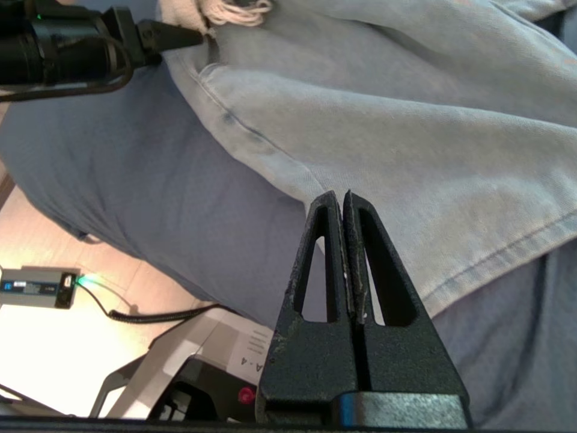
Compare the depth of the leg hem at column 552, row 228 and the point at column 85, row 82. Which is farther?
point at column 85, row 82
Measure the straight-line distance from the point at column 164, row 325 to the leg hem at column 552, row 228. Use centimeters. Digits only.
102.7
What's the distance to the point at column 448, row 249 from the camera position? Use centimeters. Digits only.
33.4
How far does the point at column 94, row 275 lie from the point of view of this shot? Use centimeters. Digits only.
127.2
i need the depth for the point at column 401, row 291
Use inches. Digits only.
3.7
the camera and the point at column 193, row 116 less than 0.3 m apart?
No.
